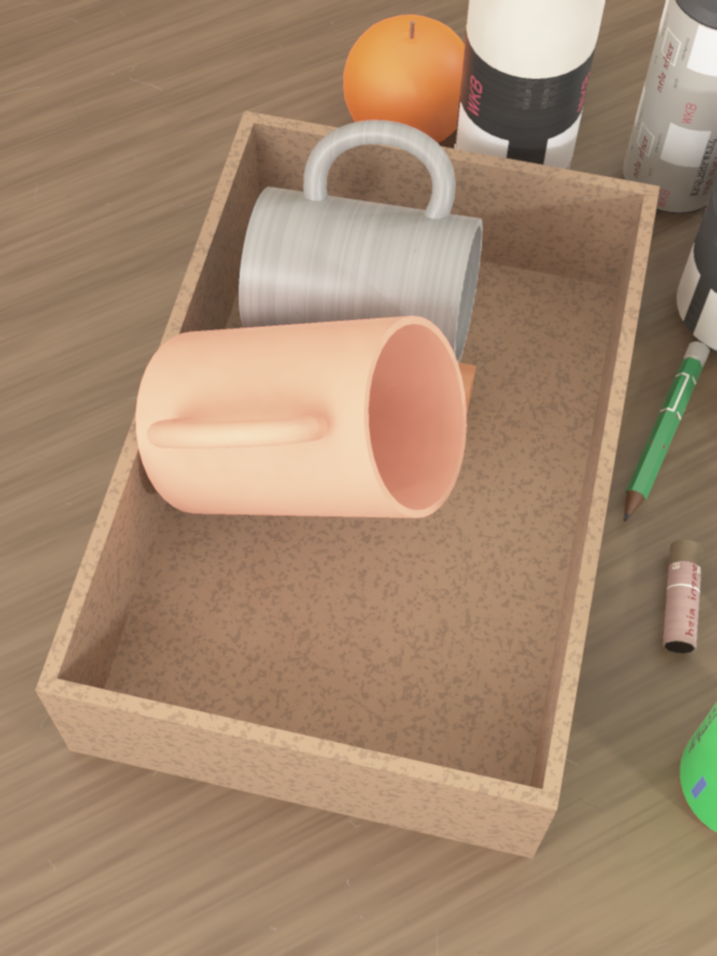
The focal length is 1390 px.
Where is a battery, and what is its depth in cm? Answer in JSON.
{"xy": [682, 597], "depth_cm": 61.3}
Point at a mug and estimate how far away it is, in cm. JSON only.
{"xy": [316, 426], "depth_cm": 51.4}
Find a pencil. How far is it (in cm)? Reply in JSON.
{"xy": [665, 427], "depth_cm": 66.0}
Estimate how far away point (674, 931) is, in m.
0.559
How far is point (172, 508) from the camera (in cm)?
64.4
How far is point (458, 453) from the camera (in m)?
0.577
